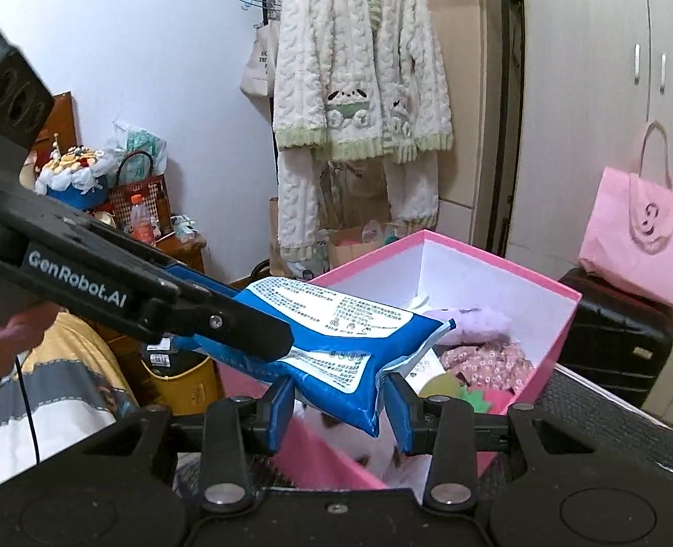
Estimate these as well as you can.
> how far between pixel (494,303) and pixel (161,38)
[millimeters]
1361 millimeters.
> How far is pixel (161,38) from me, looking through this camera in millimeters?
1073 millimeters.
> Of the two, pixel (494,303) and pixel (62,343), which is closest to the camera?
Pixel (494,303).
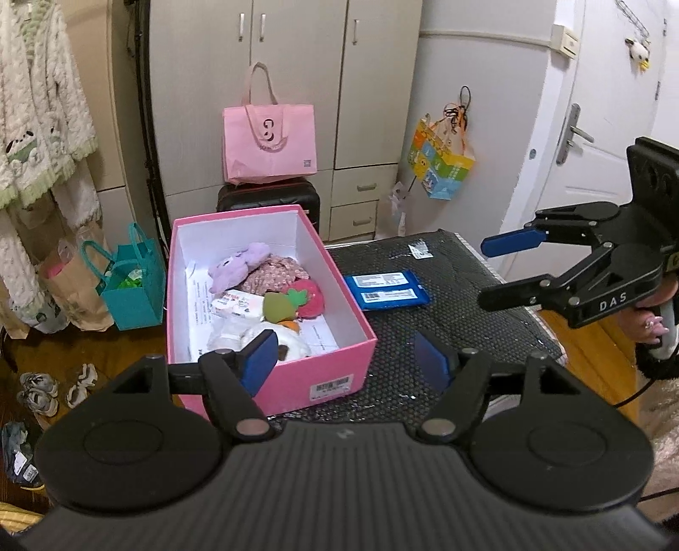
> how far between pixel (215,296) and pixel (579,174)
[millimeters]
1235 millimeters.
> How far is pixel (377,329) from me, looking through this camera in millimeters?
456 millimeters.
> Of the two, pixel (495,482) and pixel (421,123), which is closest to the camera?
Pixel (495,482).
